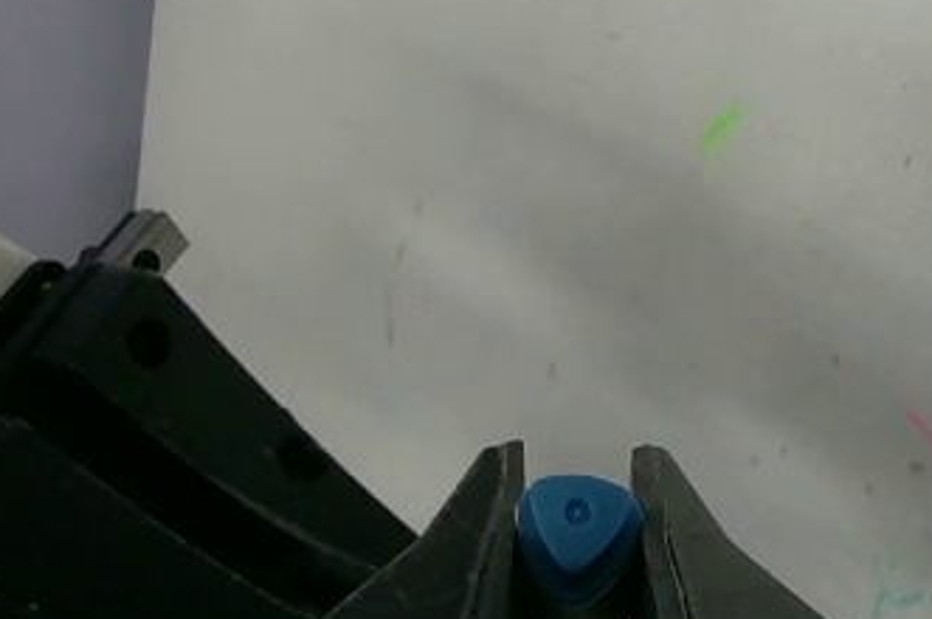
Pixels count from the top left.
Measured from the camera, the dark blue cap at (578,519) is 0.112 m away.
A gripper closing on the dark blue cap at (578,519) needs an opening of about 0.012 m.
